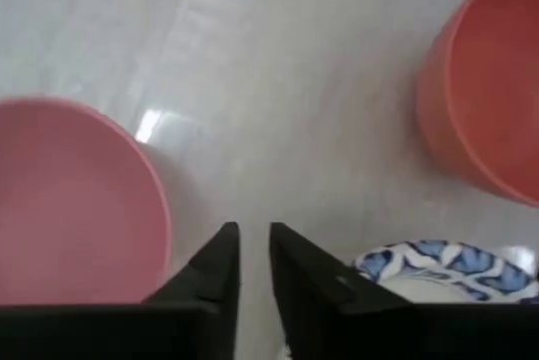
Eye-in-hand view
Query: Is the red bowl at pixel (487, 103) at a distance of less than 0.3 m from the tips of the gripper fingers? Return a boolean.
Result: True
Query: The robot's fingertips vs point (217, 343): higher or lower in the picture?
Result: Higher
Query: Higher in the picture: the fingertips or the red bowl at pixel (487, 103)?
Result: The red bowl at pixel (487, 103)
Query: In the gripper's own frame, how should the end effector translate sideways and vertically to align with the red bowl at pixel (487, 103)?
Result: Right by 0.187 m; up by 0.028 m
